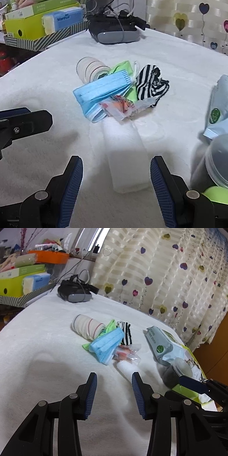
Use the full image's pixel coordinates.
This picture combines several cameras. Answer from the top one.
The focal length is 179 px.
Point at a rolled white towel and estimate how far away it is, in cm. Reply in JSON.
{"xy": [125, 153], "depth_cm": 19.6}
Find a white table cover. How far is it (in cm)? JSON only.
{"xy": [29, 83], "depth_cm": 32.8}
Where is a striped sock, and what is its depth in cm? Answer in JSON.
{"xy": [151, 83], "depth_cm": 27.3}
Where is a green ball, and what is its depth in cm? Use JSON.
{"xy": [220, 197], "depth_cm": 11.5}
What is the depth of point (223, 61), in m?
0.421
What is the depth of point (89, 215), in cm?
16.0
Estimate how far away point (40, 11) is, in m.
0.481
